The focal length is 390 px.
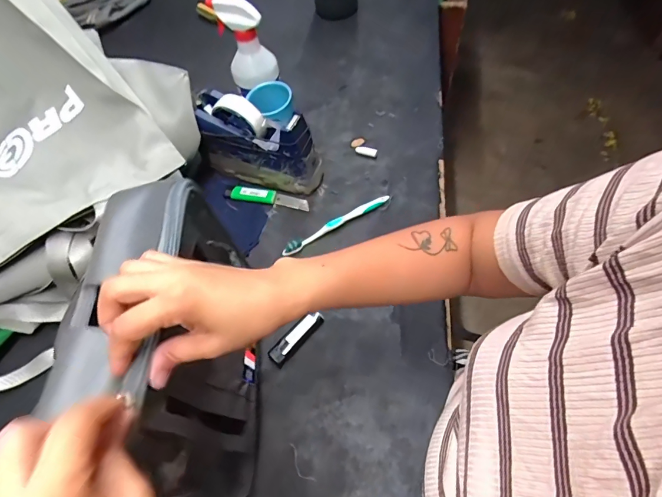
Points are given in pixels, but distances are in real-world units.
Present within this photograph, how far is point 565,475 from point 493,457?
46mm

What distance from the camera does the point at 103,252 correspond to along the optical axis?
312 millimetres

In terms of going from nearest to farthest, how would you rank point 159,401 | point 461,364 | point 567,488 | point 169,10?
point 567,488 < point 159,401 < point 461,364 < point 169,10

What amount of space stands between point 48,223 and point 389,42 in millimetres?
763

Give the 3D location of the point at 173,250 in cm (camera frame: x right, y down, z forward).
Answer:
(-12.9, 0.2, 32.0)

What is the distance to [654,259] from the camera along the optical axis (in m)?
0.198

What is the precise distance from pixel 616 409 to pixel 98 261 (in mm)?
353

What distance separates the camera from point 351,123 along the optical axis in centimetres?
68.7

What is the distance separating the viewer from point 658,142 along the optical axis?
1836 millimetres

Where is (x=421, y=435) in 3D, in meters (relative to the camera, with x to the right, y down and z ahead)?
(0.099, 0.204, 0.425)

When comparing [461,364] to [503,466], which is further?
[461,364]

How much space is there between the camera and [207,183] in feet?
2.033

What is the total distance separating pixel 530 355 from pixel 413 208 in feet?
1.212

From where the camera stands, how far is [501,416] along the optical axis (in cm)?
24.1

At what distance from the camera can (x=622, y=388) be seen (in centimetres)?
19.1

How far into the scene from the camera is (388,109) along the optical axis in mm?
697

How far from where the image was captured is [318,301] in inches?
11.68

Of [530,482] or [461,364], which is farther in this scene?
[461,364]

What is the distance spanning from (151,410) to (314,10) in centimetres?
87.7

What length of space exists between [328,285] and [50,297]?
40.5cm

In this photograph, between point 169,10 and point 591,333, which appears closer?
point 591,333

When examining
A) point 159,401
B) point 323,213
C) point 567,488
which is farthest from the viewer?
point 323,213

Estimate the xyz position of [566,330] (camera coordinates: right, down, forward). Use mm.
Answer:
(140, 48, 231)
